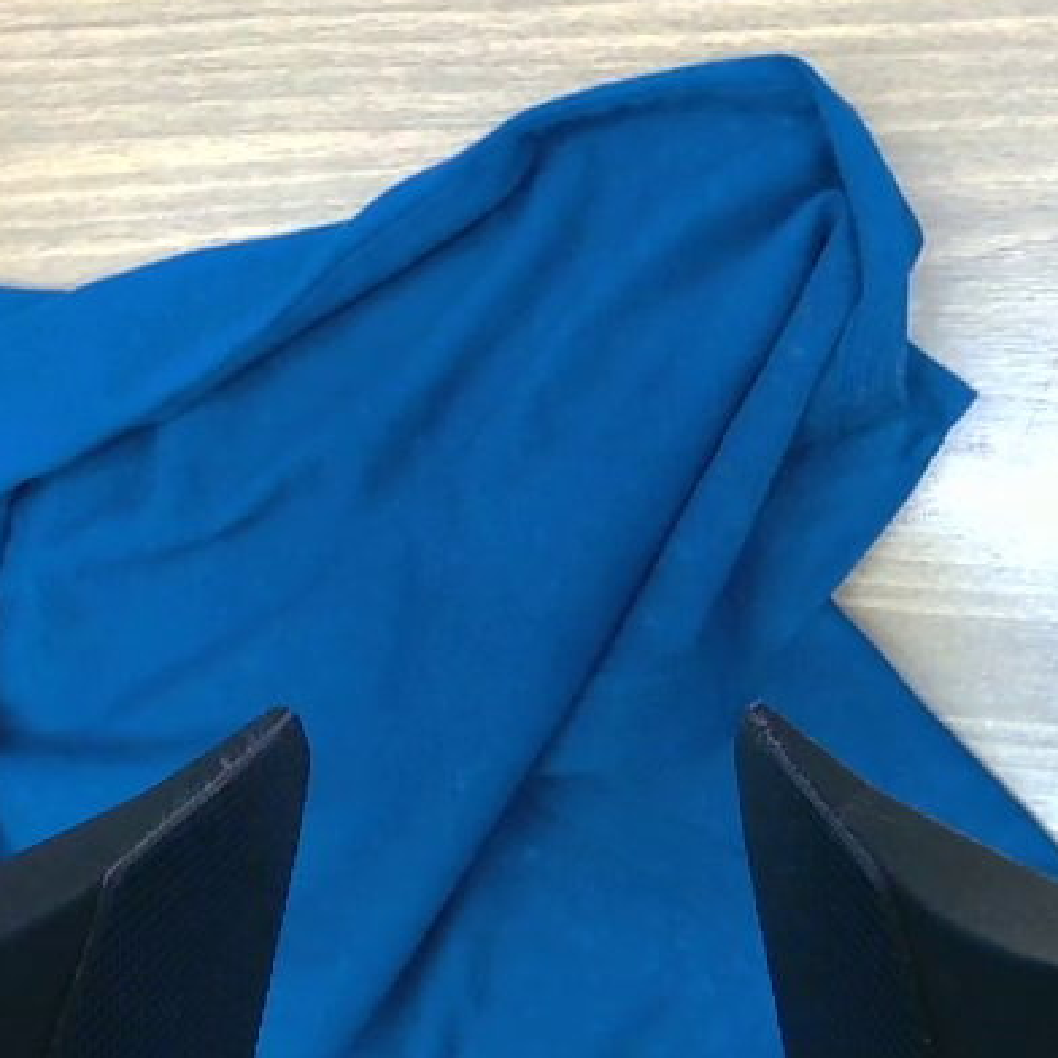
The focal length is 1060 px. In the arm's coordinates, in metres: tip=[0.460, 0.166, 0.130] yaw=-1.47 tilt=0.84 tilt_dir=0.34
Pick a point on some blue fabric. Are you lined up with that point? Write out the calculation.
Blue fabric: pixel (500, 476)
Where the gripper would land if lowered vertically: (649, 648)
Gap right in the image ~ -0.036 m
Gap up in the image ~ 0.041 m
Image right, in the arm's axes = (cos(yaw), sin(yaw)) = (cos(-1.47), sin(-1.47)) = (0.101, -0.995)
Image up, in the arm's axes = (-sin(yaw), cos(yaw)) = (0.995, 0.101)
Move = gap right * image right + gap up * image up = -0.036 * (0.101, -0.995) + 0.041 * (0.995, 0.101) = (0.037, 0.040) m
New position = tip + move = (0.460, 0.166) + (0.037, 0.040) = (0.497, 0.206) m
Length of the move = sqrt(0.037**2 + 0.040**2) = 0.054 m
Lined up (within 0.02 m)? 0.054 >= 0.02, so no
